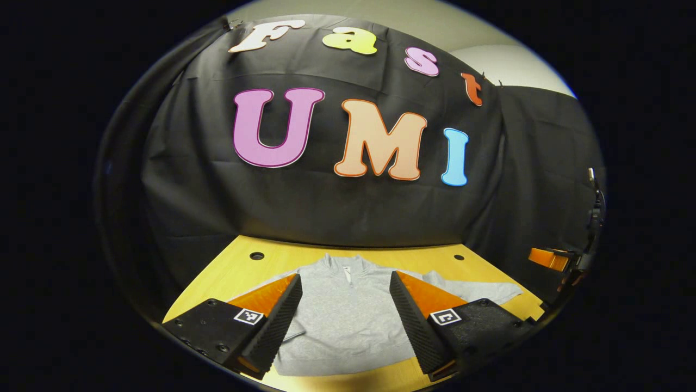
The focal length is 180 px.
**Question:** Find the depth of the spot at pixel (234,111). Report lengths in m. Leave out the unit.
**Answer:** 0.428

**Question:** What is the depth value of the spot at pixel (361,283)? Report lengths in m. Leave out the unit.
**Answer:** 0.440

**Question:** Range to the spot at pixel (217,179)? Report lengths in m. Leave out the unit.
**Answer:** 0.489

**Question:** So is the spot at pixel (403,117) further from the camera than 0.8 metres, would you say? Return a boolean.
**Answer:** False

